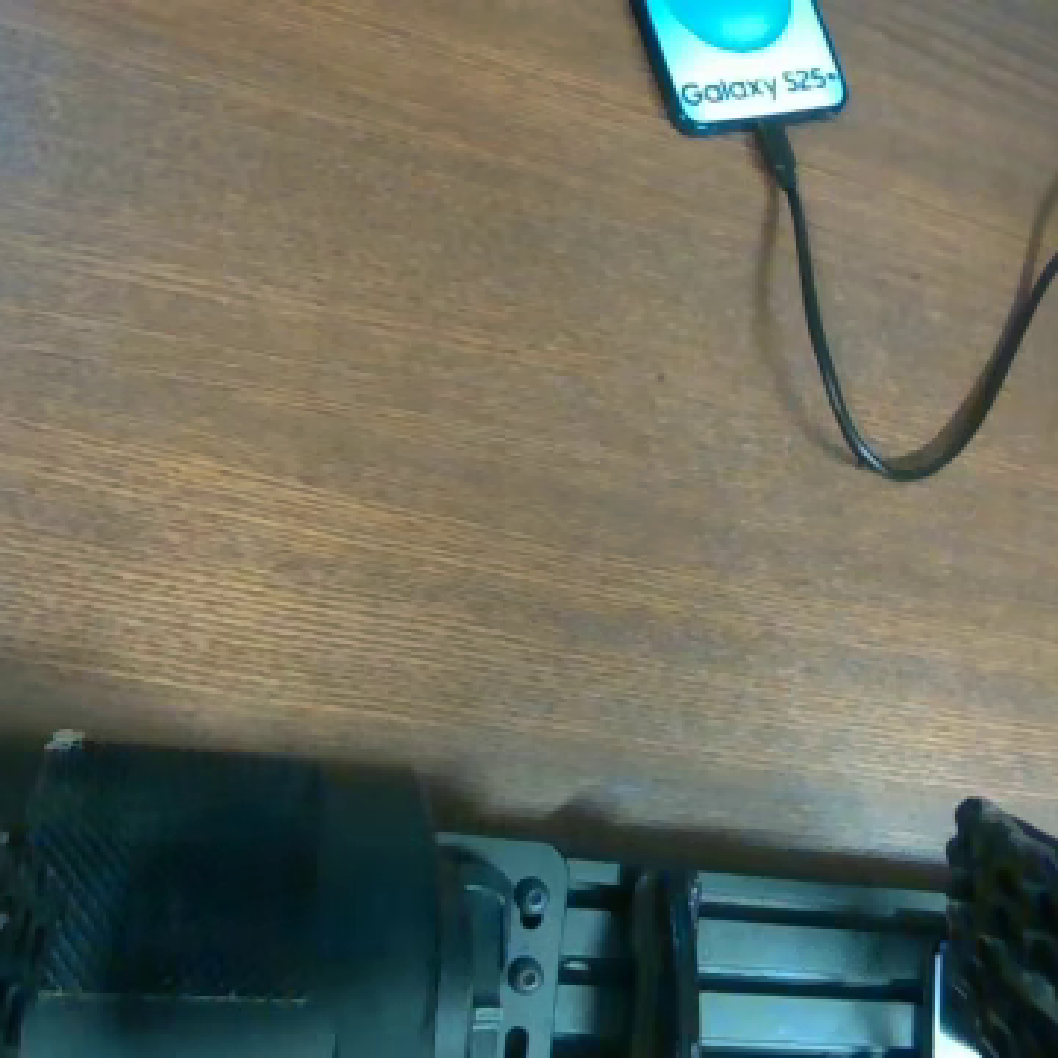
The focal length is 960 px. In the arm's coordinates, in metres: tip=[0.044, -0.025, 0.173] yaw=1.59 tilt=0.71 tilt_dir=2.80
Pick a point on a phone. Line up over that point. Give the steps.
Phone: at (745, 57)
Spot straight below the gripper: (310, 776)
Offset right in the image ≈ 0.146 m
Offset up in the image ≈ 0.260 m
Image right, in the arm's axes = (cos(yaw), sin(yaw)) = (cos(1.59), sin(1.59)) = (-0.019, 1.000)
Image up, in the arm's axes = (-sin(yaw), cos(yaw)) = (-1.000, -0.019)
Move = offset right × image right + offset up × image up = 0.146 × (-0.019, 1.000) + 0.260 × (-1.000, -0.019) = (-0.263, 0.141) m
Goal = tip + move = (0.044, -0.025) + (-0.263, 0.141) = (-0.219, 0.116) m
Distance to move = √((-0.263)² + 0.141²) = 0.298 m
Lined up already (within 0.02 m)? 0.298 ≥ 0.02, so no
